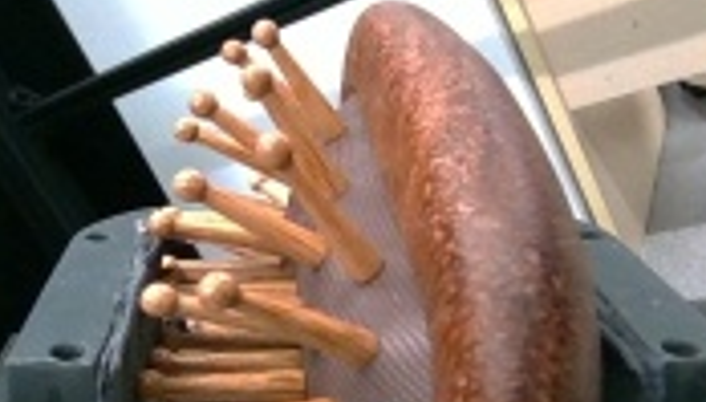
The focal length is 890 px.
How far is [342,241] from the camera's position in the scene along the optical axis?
9.5 cm

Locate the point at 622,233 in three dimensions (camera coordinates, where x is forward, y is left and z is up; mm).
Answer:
(1497, -437, -54)

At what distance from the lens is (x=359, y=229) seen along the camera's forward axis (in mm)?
98

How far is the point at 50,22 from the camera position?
4.442 ft

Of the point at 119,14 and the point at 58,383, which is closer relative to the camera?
the point at 58,383

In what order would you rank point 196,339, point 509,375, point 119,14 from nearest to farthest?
point 509,375, point 196,339, point 119,14

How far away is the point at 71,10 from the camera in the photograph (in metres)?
1.537

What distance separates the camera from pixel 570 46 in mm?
1329

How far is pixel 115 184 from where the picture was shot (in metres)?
1.453

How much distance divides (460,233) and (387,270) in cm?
1.6

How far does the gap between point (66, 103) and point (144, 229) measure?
1.274 m

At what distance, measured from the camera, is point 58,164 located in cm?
142.3

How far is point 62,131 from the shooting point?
1.408 metres

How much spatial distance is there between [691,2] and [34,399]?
1.291 m

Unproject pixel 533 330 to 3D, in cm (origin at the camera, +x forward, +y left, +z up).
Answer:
(7.2, -1.4, -1.0)

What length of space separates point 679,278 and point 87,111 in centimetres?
96.1

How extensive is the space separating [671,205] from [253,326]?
1.650 meters

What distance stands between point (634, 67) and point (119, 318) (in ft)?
4.329

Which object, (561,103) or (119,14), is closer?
(561,103)

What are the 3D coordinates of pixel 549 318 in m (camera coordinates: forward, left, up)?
(0.073, -0.016, -0.010)

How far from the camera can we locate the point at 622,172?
5.115ft

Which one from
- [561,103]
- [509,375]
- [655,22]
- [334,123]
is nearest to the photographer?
[509,375]
